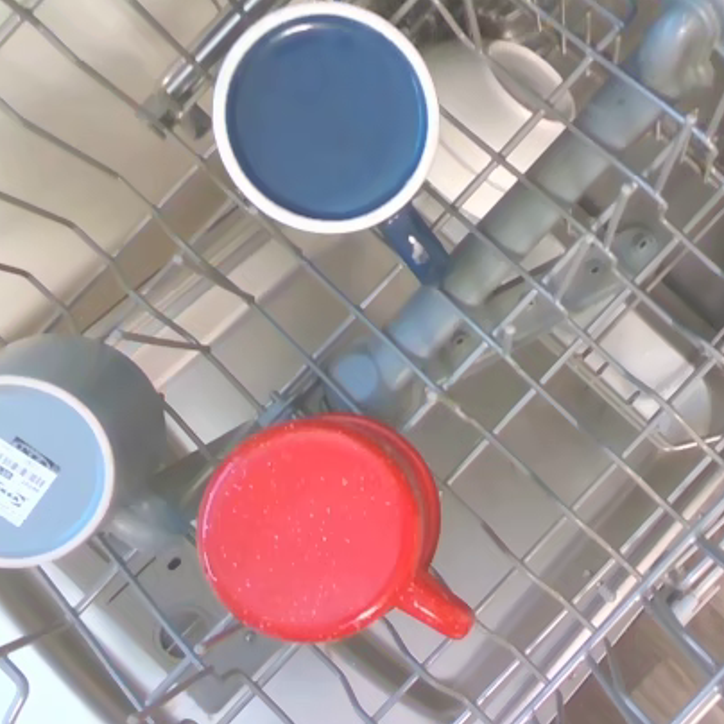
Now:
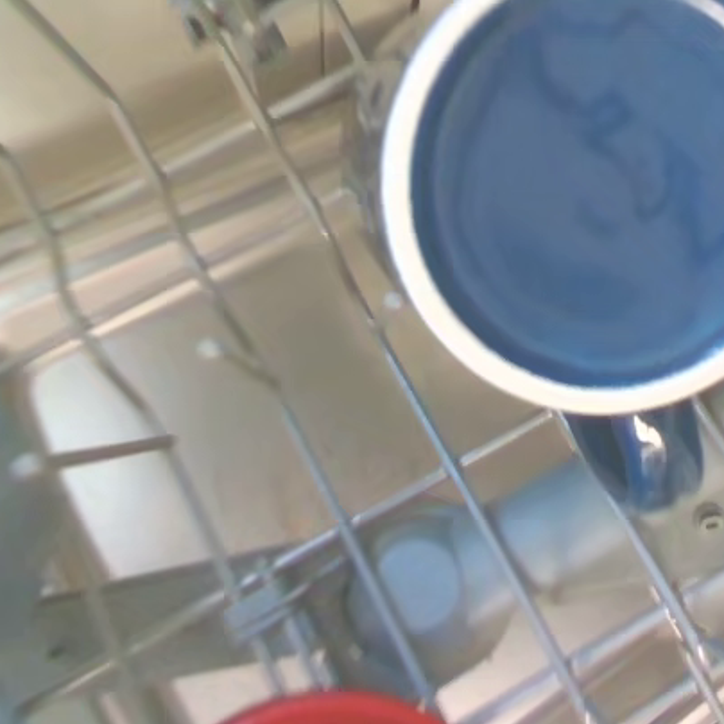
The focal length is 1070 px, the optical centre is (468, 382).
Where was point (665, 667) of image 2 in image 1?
[665, 475]
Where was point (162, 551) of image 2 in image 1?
hidden
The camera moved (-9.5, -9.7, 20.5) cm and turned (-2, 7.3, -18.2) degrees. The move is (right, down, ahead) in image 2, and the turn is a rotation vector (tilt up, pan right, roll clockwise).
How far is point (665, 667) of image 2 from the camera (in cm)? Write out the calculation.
Match in image 1: (665, 475)
Lens distortion: small
Corrected for the turn = (665, 475) rotated by (2, -7.3, 18.2) degrees = (496, 472)
Disparity in y = 472 - 667 = -195 px
Pixels from centre = 472 - 382 = 90 px
Depth = (focal length · move down - pixels from centre · move ahead) / disparity = (1070 · (-9.7) - 90 · 20.5) / (-195) = (-10379 - 1845) / (-195) = -12224 / (-195) = 62.7 cm
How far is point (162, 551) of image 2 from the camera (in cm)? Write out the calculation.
Match in image 1: hidden, so can't triangulate
Depth by eye ≈ 56.4 cm
